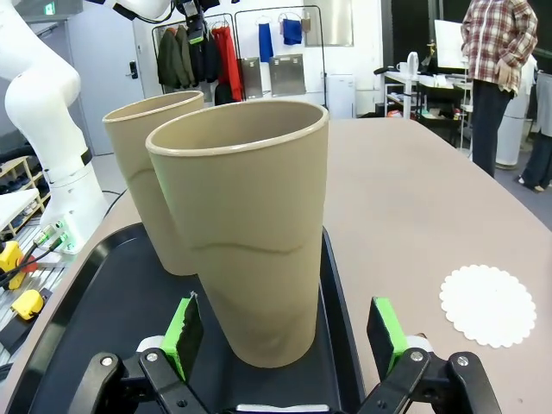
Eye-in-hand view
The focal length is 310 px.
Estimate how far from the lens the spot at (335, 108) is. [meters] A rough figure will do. 3.58
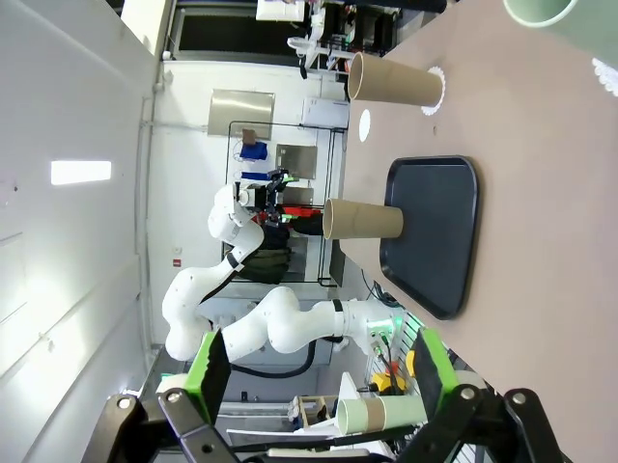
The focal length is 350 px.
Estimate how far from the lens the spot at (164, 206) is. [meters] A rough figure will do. 4.18
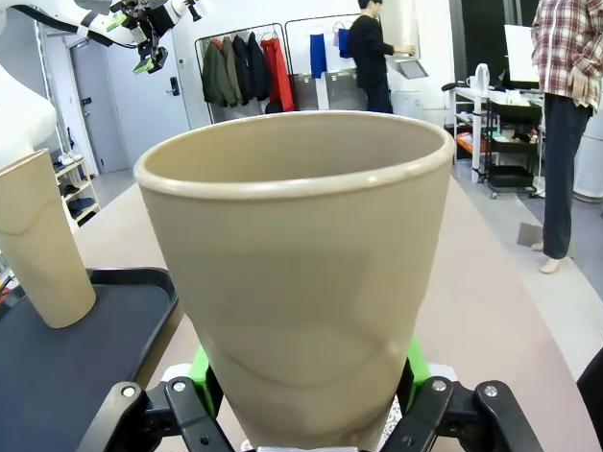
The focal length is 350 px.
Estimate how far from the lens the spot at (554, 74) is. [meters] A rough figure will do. 1.13
